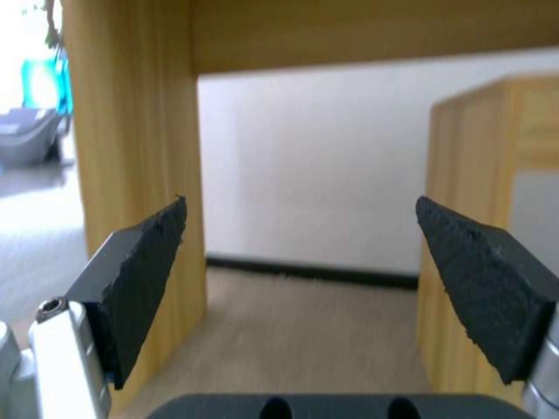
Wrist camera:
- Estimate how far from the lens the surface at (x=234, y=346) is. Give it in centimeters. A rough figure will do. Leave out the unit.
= 74
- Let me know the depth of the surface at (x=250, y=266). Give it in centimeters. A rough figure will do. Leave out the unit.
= 112
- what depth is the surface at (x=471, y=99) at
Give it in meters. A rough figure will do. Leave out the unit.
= 0.45
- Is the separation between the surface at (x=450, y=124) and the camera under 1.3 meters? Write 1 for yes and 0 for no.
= 1
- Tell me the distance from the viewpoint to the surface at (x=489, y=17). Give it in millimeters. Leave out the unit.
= 584
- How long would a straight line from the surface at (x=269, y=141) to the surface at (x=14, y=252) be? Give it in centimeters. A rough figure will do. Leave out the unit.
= 142
